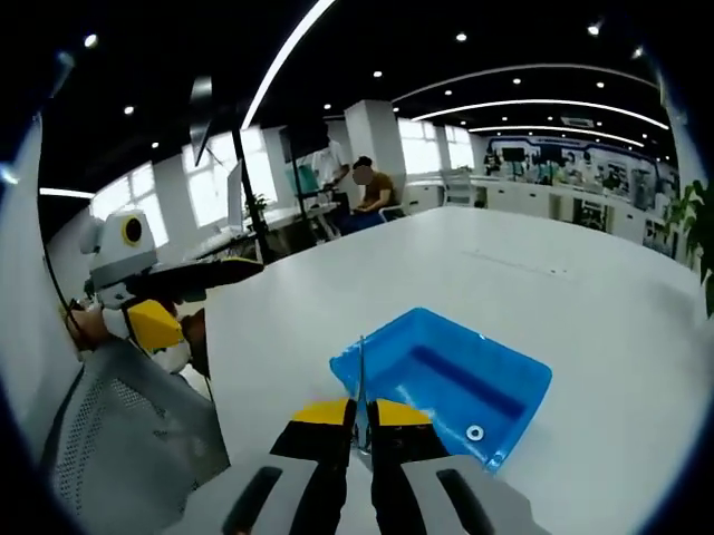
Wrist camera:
**How far into the scene is the spot at pixel (449, 399), counting from the camera?**
7.8 in

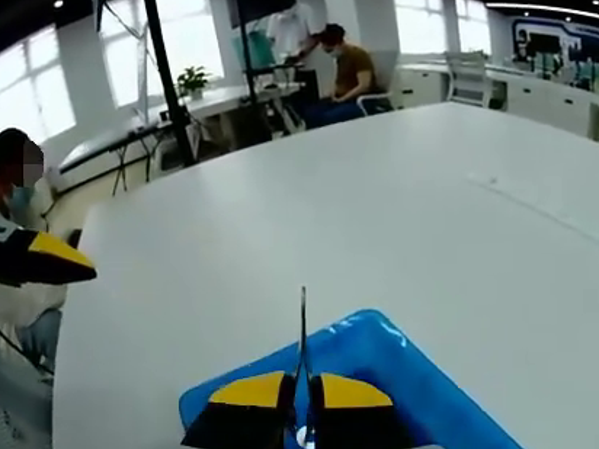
**How far into the scene is the spot at pixel (214, 178), counting from the camera?**
21.9 in

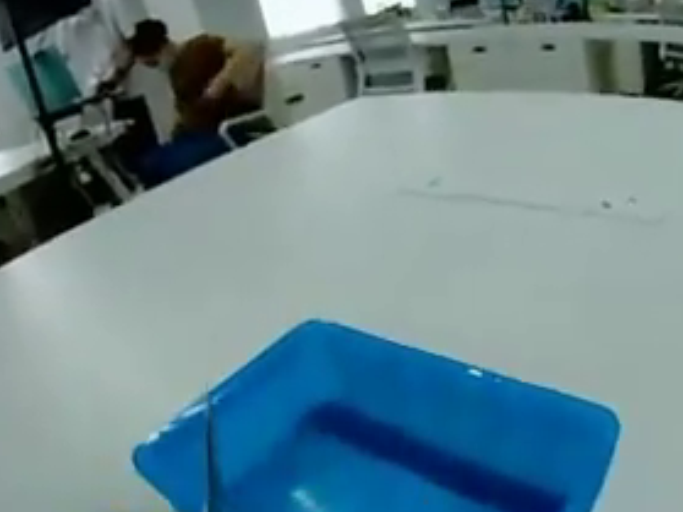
**How far into the scene is the spot at pixel (20, 67), counting from the camera?**
63.5 in

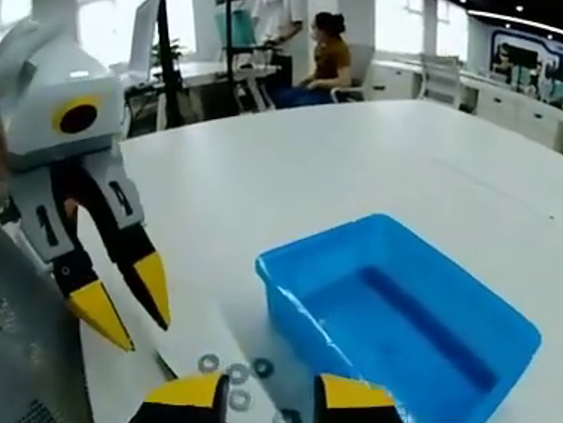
**How far into the scene is the spot at pixel (81, 40), counting from the camera?**
115.9 in

